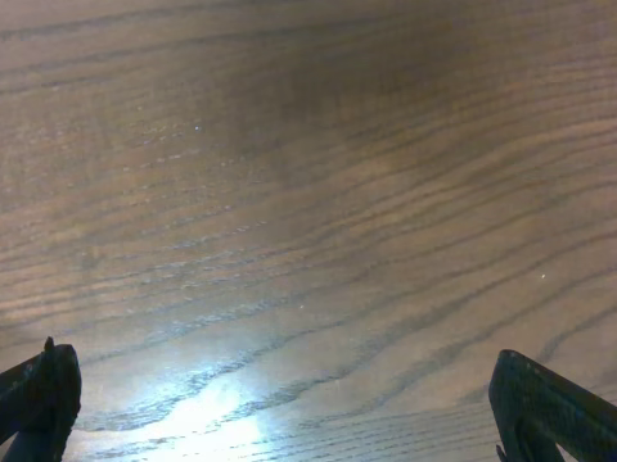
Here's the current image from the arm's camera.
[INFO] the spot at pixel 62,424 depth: 8.6 centimetres
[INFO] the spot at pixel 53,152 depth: 20.4 centimetres
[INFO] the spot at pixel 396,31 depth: 20.2 centimetres
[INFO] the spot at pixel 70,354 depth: 9.0 centimetres
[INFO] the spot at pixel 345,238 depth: 20.5 centimetres
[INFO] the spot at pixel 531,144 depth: 20.3 centimetres
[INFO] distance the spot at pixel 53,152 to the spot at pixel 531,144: 23.6 centimetres
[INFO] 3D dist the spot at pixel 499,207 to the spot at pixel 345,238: 7.5 centimetres
